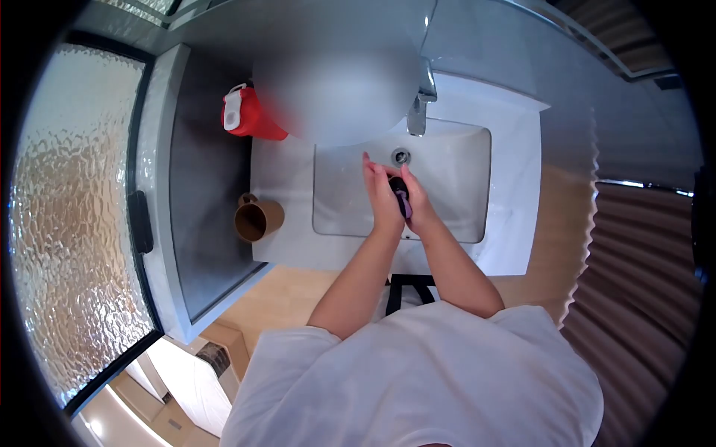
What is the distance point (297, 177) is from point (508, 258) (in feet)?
1.982

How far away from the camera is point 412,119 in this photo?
38.5cm

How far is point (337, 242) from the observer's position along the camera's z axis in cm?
58.5

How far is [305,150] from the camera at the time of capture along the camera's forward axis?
533 mm

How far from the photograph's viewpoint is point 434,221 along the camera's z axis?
386 mm

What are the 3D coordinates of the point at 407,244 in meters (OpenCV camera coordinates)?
(0.115, 0.050, 0.563)

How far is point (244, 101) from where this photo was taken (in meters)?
0.328

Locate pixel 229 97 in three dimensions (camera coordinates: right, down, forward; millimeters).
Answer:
(-234, -226, 314)

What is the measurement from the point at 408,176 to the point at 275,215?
1.168 feet

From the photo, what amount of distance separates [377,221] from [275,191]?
304 mm

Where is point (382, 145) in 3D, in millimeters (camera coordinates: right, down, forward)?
(63, -230, 643)

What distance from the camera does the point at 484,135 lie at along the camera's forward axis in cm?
49.0

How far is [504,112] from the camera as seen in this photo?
0.456 metres

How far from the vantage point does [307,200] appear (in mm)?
551

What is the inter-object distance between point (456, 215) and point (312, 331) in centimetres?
46.8

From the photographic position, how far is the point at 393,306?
456 mm
